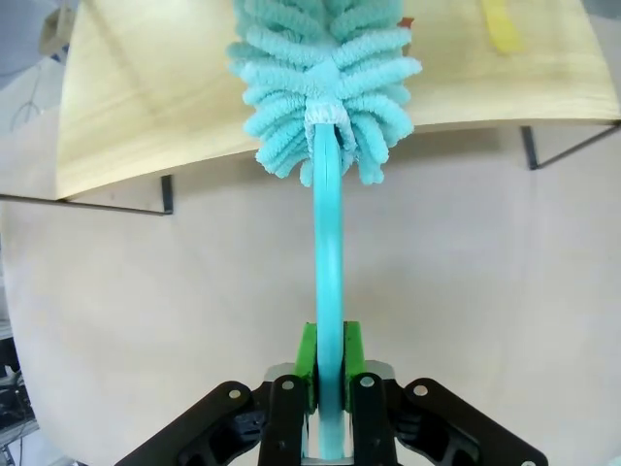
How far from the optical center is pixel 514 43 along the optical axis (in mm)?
156

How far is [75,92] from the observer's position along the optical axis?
21.4 cm

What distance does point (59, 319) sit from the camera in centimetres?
42.0

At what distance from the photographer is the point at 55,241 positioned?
416 millimetres

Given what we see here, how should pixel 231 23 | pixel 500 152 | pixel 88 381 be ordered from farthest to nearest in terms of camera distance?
pixel 88 381 > pixel 500 152 > pixel 231 23

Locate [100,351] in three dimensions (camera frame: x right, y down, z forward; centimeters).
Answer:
(-28.6, 15.2, 40.4)

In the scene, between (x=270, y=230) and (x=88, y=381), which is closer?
(x=270, y=230)

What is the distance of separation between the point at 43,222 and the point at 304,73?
50.5cm

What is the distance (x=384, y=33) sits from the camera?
0.363 ft

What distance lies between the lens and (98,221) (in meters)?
0.40

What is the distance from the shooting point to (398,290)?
33.0 centimetres

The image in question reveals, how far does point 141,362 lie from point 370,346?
11.15 inches

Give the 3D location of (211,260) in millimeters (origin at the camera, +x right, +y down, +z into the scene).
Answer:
(-106, 21, 366)

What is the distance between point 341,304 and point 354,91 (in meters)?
0.08

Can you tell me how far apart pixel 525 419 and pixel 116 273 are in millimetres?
517

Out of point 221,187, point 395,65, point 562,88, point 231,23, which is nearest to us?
point 395,65

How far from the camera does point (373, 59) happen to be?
0.12 m

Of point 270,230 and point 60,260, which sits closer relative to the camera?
point 270,230

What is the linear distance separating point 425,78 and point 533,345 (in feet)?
0.96

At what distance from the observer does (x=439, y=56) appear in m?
0.17

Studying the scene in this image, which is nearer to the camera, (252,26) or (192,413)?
(192,413)

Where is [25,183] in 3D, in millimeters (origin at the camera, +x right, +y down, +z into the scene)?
(-462, -94, 431)

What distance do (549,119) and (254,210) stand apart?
0.28m
